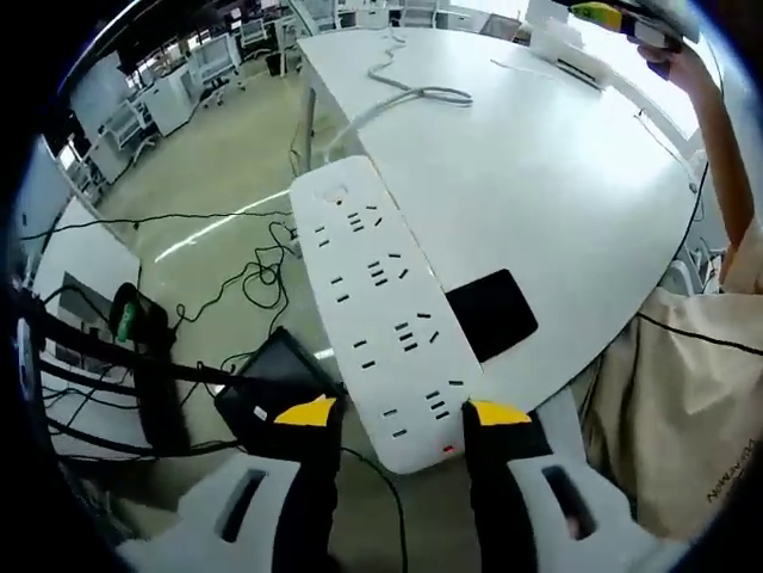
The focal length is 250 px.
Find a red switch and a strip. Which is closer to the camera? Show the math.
Red switch: pixel (448, 450), depth ≈ 11.2 cm
Strip: pixel (378, 307), depth ≈ 14.4 cm
Comparison: 11.2 < 14.4
Closer to the camera: red switch
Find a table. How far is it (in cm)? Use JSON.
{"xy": [562, 191], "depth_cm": 21.1}
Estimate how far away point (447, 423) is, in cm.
11.8
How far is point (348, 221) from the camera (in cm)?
16.6
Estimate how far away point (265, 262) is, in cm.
97.8
